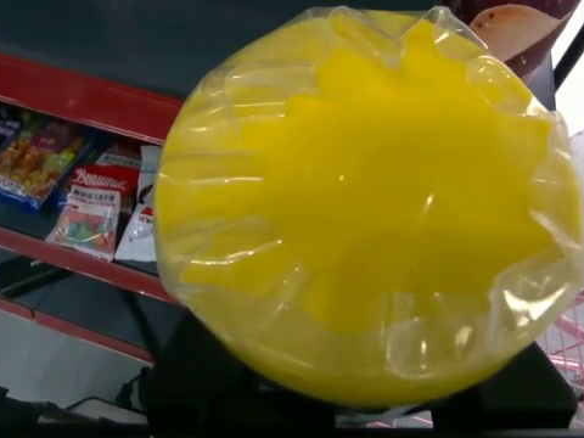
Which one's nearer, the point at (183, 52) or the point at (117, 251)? point at (183, 52)
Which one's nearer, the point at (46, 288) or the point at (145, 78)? point at (145, 78)
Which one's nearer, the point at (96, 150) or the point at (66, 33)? point at (66, 33)
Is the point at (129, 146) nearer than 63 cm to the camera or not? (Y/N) N
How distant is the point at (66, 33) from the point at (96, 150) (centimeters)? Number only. 50.2
